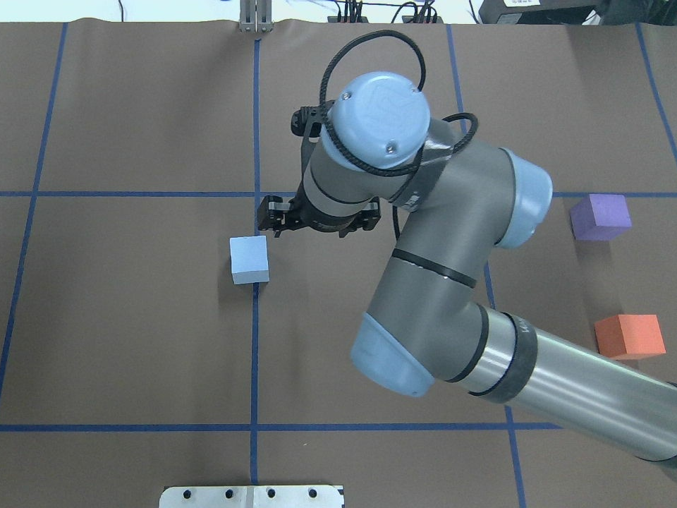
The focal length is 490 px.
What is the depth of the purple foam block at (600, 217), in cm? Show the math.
Edges: (600, 194), (600, 240)
Physical size ~ 8.1 cm
Size in pixels = 240 - 194 = 46 px
Distance from the camera = focal length * physical size / size in pixels = 490 * 8.1 / 46 = 86.3 cm
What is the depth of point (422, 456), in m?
0.74
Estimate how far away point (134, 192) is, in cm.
89.8
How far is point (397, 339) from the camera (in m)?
0.41
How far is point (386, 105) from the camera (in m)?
0.38
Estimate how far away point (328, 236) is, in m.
0.86
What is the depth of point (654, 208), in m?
0.90
